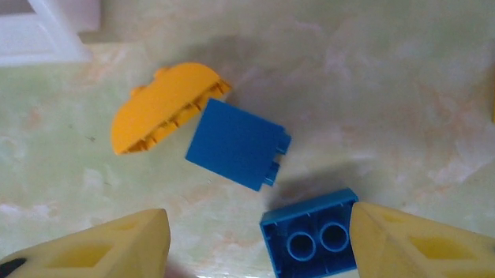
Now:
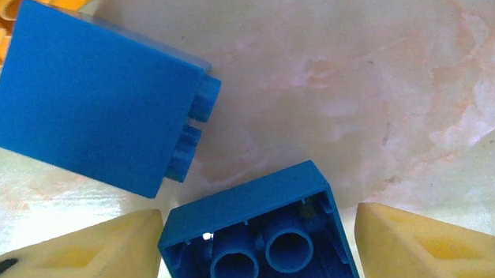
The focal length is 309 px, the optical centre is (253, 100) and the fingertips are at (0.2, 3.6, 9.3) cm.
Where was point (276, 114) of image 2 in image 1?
[324, 158]
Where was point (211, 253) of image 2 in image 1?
[287, 234]
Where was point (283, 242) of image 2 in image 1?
[331, 232]
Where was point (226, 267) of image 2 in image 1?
[296, 244]
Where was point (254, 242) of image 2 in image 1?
[313, 229]
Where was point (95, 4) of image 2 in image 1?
[225, 96]
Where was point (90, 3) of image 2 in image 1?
[223, 95]
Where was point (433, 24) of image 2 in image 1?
[419, 103]
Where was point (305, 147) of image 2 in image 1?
[342, 179]
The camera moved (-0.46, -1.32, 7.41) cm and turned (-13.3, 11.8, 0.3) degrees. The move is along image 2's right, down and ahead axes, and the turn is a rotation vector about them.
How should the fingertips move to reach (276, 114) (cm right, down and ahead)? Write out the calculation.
Match in image 1: (324, 158)
Lens distortion: small
Without the rotation = (324, 158) rotated by (13.3, -11.8, -0.3) degrees = (258, 85)
Shift in y = 85 - 114 = -29 px
Pixels from centre = 85 - 100 = -15 px
Depth = (focal length * move down - pixels from centre * move ahead) / shift = (309 * (-1.32) - (-15) * 7.41) / (-29) = (-407.88 - (-111.15)) / (-29) = -296.73 / (-29) = 10.2 cm
Right of the camera = (x - centre x) * depth / focal length = (276 - 253) * 10.2 / 309 = 0.8 cm
Down from the camera = (y - centre y) * depth / focal length = (114 - 100) * 10.2 / 309 = 0.5 cm
Offset = (right, down, depth) - fingertips = (0.8, 0.5, 10.2) - (0.2, 3.6, 9.3) = (0.6, -3.1, 0.9) cm
Is that point where the fingertips would close? no
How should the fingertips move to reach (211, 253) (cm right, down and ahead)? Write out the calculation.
Match in image 1: (287, 234)
Lens distortion: small
Without the rotation = (287, 234) rotated by (13.3, -11.8, -0.3) degrees = (223, 155)
Shift in y = 155 - 253 = -98 px
Pixels from centre = 155 - 100 = 55 px
Depth = (focal length * move down - pixels from centre * move ahead) / shift = (309 * (-1.32) - 55 * 7.41) / (-98) = (-407.88 - 407.55) / (-98) = -815.43 / (-98) = 8.3 cm
Right of the camera = (x - centre x) * depth / focal length = (211 - 253) * 8.3 / 309 = -1.1 cm
Down from the camera = (y - centre y) * depth / focal length = (253 - 100) * 8.3 / 309 = 4.1 cm
Offset = (right, down, depth) - fingertips = (-1.1, 4.1, 8.3) - (0.2, 3.6, 9.3) = (-1.3, 0.5, -1.0) cm
Is that point where the fingertips would close? yes
